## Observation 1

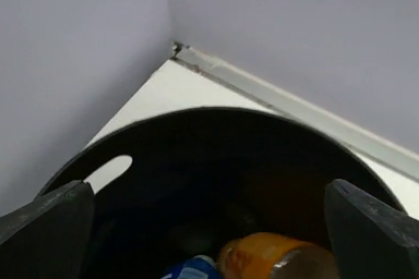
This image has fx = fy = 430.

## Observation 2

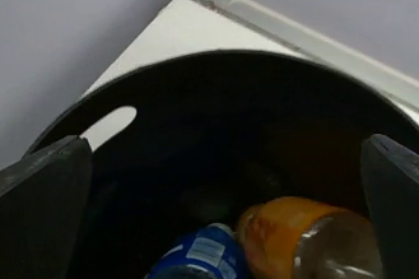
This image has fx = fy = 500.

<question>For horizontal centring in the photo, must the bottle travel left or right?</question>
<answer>left</answer>
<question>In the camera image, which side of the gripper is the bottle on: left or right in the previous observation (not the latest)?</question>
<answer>right</answer>
